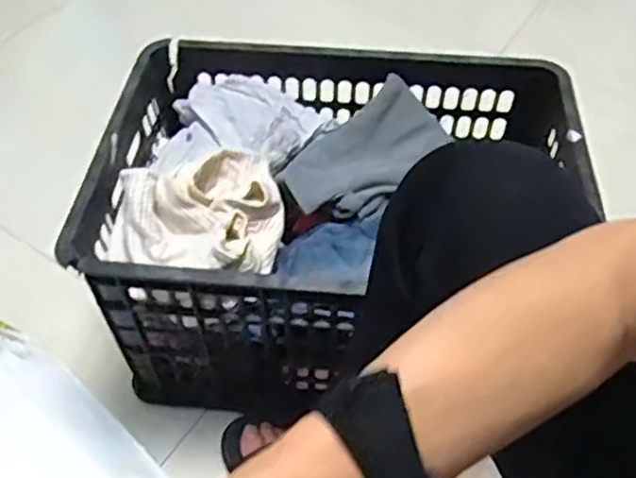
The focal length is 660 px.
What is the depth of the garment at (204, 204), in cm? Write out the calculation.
Edge pixels: (114, 219), (284, 218)
Physical size: about 16.8 cm
Apparent size = sqrt((284 - 114)^2 + (219 - 218)^2) = 170 px
Distance from the camera = focal length * physical size / apparent size = 660 * 16.8 / 170 = 65.2 cm
